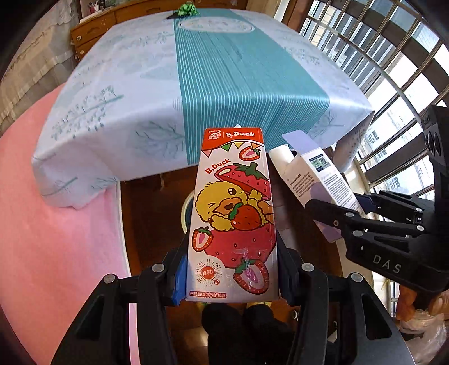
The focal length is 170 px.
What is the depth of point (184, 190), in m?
0.813
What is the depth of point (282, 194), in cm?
90.7
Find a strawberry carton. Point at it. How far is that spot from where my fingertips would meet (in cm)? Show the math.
Where the fingertips would meet: at (231, 238), depth ~ 13.1 cm
Strawberry carton: at (233, 259), depth ~ 9.0 cm
Ahead = object depth - fingertip depth = 9.0 - 13.1 = -4.1 cm
Right of the fingertips ~ 0.1 cm
Down from the fingertips ~ 0.1 cm
Straight-line distance = sqrt(ahead**2 + right**2 + down**2) = sqrt((-4.1)**2 + 0.1**2 + 0.1**2) = 4.1 cm
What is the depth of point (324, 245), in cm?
83.3
